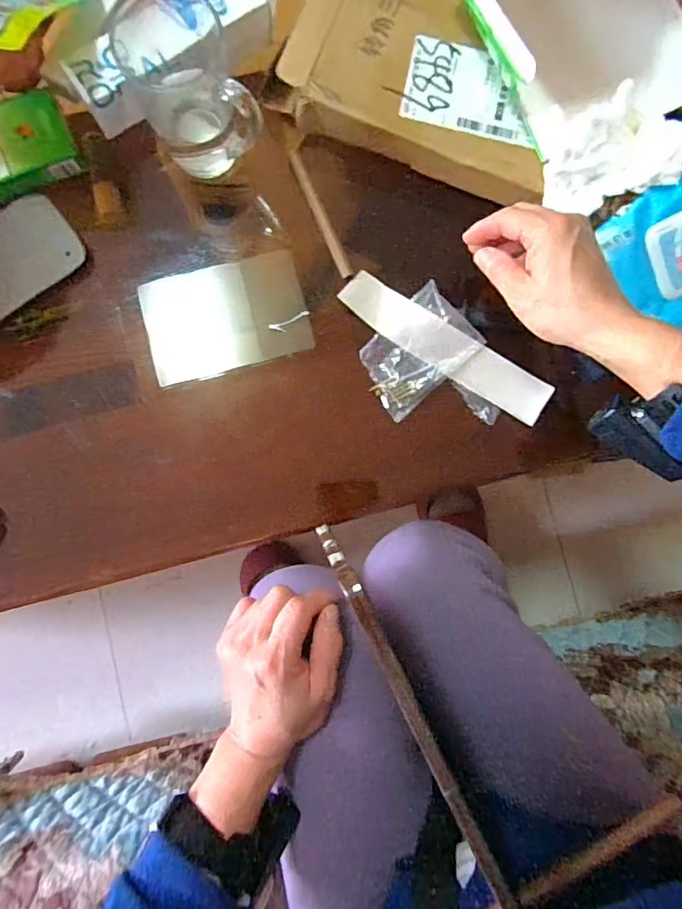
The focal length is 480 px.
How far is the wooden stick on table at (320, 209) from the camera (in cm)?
43.9
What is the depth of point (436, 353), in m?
0.416
